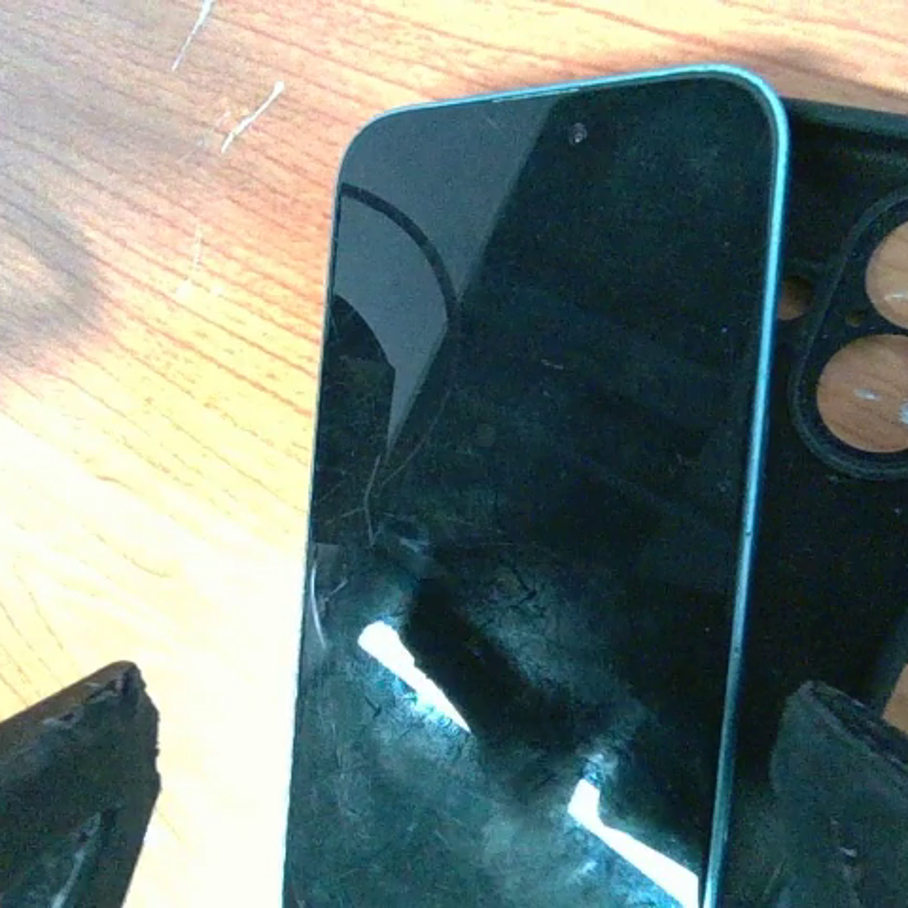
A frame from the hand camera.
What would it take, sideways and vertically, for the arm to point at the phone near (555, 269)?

Right by 1.2 centimetres, up by 4.7 centimetres.

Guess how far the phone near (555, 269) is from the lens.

10.5 centimetres.

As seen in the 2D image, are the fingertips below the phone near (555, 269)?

Yes.

